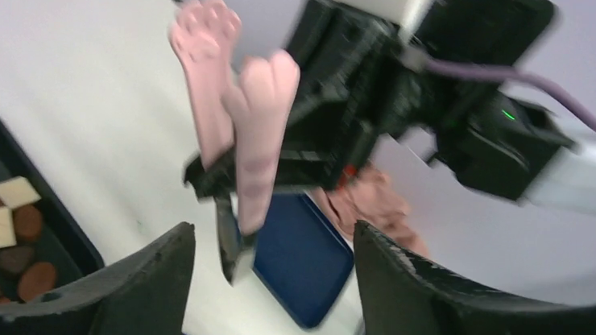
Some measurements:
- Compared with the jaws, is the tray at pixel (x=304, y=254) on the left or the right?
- right
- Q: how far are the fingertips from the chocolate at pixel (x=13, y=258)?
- around 27.3 centimetres
